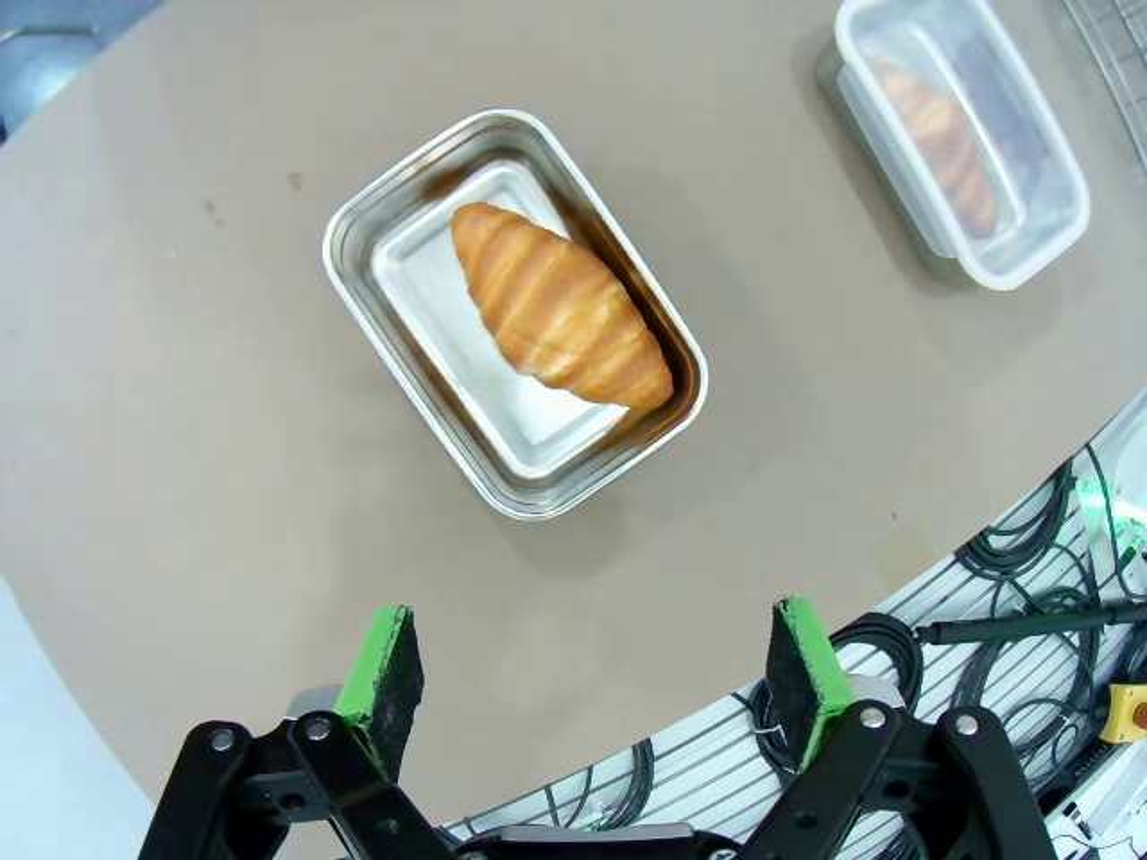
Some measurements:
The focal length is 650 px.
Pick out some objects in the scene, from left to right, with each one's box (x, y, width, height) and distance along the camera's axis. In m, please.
- silver metal tray: [324, 111, 384, 409], 0.365 m
- croissant: [452, 202, 220, 206], 0.310 m
- clear plastic container: [835, 0, 255, 290], 0.309 m
- croissant: [873, 63, 125, 175], 0.304 m

